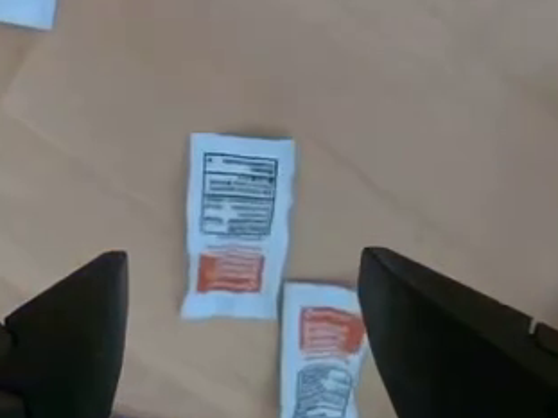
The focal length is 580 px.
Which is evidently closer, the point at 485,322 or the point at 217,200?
the point at 485,322

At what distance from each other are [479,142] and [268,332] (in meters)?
0.087

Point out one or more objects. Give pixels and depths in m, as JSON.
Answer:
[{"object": "red-marked packet", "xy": [235, 226], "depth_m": 0.178}]

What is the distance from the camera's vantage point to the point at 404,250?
189mm

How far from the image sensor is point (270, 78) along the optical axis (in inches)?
6.34

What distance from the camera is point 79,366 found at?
72 millimetres

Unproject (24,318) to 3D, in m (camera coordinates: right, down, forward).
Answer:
(-0.033, 0.014, 0.072)

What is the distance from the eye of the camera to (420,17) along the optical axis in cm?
16.1

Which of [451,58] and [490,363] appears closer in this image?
[490,363]

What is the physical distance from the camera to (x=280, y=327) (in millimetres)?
195

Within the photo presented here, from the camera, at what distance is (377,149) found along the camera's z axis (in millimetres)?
174

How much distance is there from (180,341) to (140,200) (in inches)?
2.05

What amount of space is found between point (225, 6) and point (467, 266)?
11.1 centimetres

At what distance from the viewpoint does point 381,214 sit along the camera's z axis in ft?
0.600

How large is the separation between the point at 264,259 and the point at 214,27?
0.072 meters

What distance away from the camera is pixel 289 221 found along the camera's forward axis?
180 millimetres

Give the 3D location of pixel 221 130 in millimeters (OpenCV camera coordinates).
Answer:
(-17, -23, 165)
